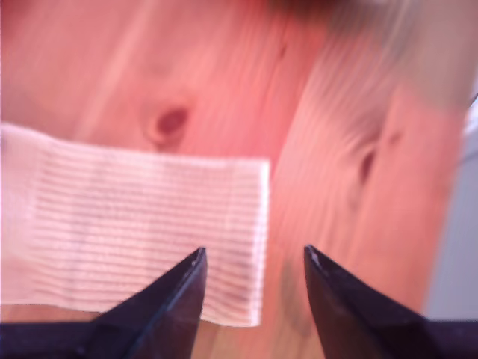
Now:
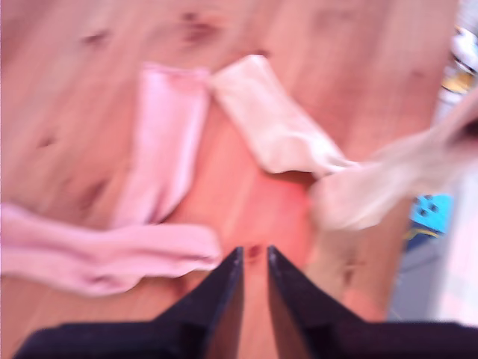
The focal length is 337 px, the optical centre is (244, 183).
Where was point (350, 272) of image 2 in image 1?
[372, 155]
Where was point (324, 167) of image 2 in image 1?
out of view
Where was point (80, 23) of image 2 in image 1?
out of view
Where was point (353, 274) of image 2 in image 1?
[377, 157]
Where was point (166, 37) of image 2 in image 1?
out of view
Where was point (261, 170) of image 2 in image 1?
out of view
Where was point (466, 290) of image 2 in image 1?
out of view
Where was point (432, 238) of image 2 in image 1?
out of view
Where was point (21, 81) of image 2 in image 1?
out of view
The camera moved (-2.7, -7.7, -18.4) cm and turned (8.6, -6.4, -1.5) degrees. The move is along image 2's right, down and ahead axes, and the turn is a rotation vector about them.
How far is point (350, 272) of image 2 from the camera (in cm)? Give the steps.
Match in image 1: (372, 155)
Lens distortion: small
With the camera's turn undone = (372, 155) rotated by (-8.6, 6.4, 1.5) degrees = (417, 210)
Parallax in x = 417 - 350 = 67 px
Pixels from centre = 417 - 244 = 173 px
Depth = (focal length * move right - pixels from centre * move ahead) / parallax = (337 * (-2.7) - 173 * (-18.4)) / 67 = (-909.9 - (-3183.2)) / 67 = 2273.3 / 67 = 33.9 cm
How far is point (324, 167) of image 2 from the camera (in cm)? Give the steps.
Match in image 1: out of view, so can't triangulate
Estimated depth ~ 33.0 cm
